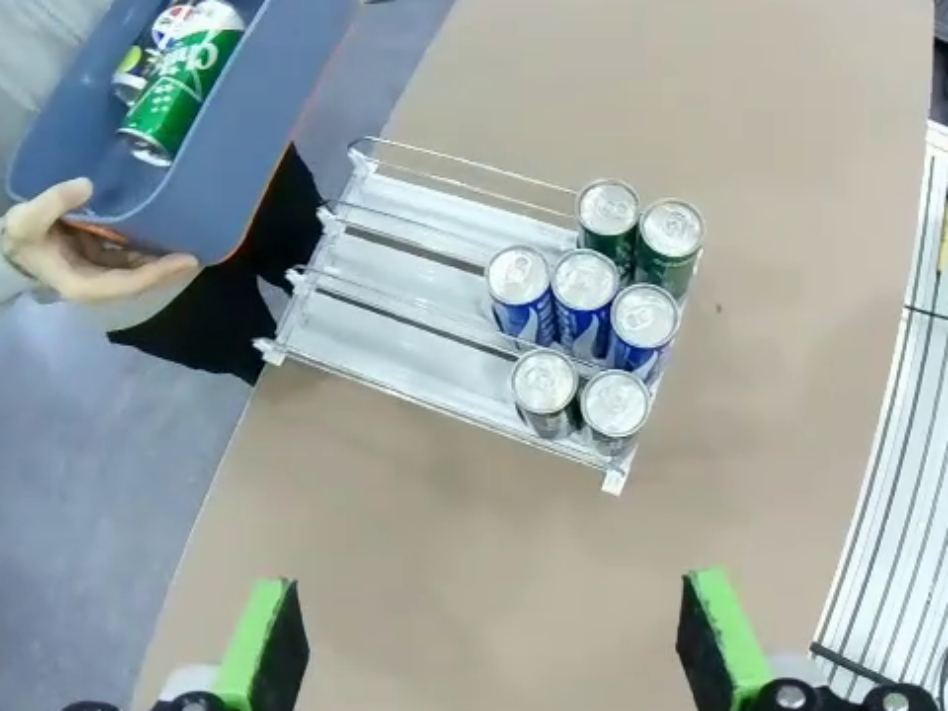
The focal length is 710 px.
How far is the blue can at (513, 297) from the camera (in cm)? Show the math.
True span ≈ 4.6 cm
Endpoints: (493, 300), (551, 293)
Span in pixels = √((551 − 493)² + (300 − 293)²) = 58 px
Depth = focal length × true span ÷ span in pixels = 710 × 4.6 ÷ 58 = 56.3 cm
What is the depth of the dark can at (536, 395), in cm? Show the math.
True span ≈ 4.8 cm
Endpoints: (512, 395), (575, 395)
Span in pixels = 575 − 512 = 63 px
Depth = focal length × true span ÷ span in pixels = 710 × 4.8 ÷ 63 = 54.1 cm
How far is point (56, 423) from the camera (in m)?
1.707
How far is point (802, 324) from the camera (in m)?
0.652
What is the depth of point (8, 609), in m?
1.568
